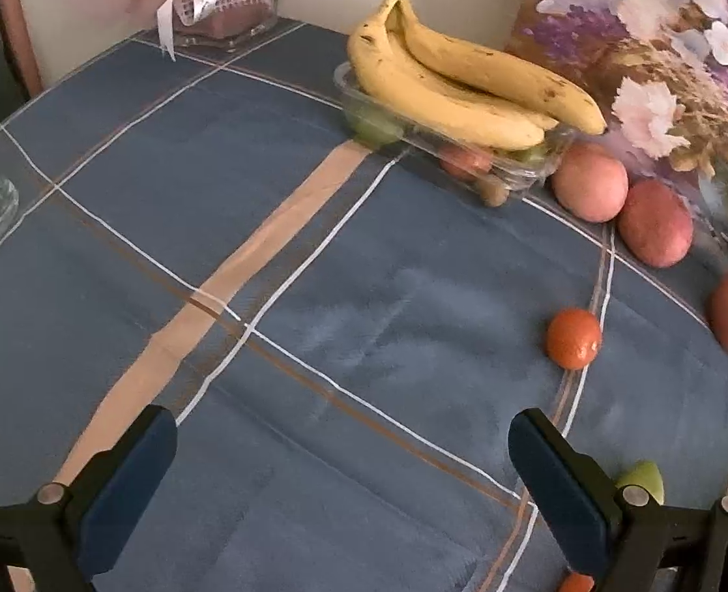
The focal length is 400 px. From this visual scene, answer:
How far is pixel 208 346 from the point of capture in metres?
0.212

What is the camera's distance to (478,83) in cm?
26.7

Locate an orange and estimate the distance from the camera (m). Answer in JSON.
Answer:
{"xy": [574, 338], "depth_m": 0.217}

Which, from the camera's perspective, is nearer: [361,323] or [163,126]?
[361,323]

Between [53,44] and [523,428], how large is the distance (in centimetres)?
140.2

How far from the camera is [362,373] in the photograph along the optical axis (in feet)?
0.711

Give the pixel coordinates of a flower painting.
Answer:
[711,2]

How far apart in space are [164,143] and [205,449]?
0.250 metres

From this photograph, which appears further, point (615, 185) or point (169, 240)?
point (615, 185)

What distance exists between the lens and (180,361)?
20.5 cm

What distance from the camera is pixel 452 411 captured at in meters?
0.212

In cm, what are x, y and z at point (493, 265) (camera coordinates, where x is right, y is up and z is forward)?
(8.9, 2.1, 26.6)

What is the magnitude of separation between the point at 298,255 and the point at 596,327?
0.195m

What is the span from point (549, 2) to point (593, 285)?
0.244 m

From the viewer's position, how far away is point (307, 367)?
8.44 inches

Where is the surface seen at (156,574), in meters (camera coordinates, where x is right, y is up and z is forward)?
(-0.102, -0.142, 0.146)

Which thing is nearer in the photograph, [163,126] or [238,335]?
[238,335]

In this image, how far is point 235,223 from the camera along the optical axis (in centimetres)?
25.6

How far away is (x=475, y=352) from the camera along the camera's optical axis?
23.2 centimetres
